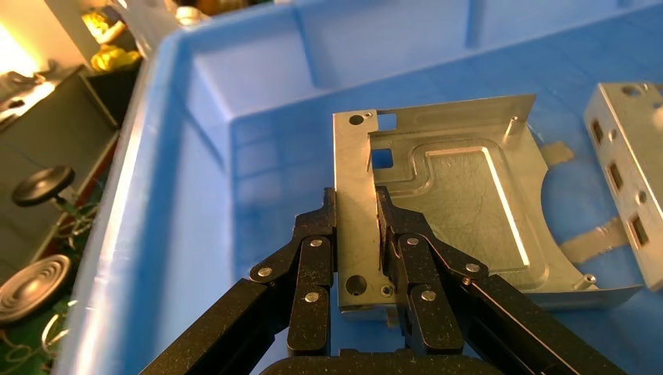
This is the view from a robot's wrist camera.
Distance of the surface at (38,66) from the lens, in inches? Around 73.4 in.
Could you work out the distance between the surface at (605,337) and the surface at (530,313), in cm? Looks like 9.8 cm.
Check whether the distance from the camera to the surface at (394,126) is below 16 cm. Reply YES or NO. NO.
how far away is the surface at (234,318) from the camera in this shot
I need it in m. 0.087 m.
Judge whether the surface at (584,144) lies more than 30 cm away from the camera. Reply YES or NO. NO.
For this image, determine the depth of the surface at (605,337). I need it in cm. Around 14.7 cm.
